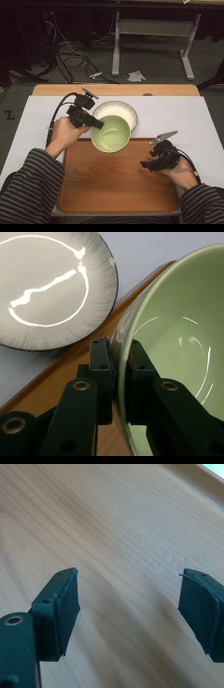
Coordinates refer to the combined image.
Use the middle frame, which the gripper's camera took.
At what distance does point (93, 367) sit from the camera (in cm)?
8.3

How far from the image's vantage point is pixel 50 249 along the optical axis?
0.311 m

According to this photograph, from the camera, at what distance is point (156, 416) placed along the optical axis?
74 millimetres

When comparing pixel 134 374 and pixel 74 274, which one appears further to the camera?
pixel 74 274

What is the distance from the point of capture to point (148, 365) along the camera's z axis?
0.281 ft

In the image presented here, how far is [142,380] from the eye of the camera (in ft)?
0.271

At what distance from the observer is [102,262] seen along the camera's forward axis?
319 millimetres

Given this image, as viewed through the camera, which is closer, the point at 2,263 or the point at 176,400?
the point at 176,400

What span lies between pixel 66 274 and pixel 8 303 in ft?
0.334

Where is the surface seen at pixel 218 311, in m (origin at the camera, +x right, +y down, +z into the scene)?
(0.095, -0.029, 0.190)

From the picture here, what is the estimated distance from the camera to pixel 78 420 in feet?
0.192

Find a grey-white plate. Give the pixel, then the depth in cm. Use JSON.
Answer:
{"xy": [31, 288], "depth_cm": 28.1}

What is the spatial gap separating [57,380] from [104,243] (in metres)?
0.221

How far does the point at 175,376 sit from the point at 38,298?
0.209 m

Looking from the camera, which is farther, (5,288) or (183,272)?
(5,288)

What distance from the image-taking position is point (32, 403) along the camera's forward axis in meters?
0.232

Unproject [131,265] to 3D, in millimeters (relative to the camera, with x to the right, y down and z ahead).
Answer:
(33, -141, 366)

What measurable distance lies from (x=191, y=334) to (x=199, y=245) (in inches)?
13.55
